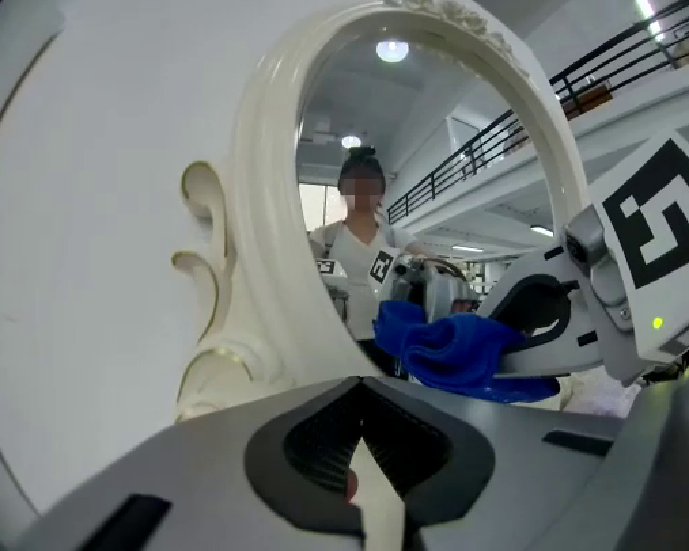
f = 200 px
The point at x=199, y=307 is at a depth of 13 cm.
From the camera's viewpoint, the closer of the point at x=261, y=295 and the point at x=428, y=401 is the point at x=428, y=401.
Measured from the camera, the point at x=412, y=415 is 6 cm away.
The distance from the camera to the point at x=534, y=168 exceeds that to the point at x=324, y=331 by 168 cm.
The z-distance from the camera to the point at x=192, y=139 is 13 cm.
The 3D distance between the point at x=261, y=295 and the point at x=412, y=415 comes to 11 cm.
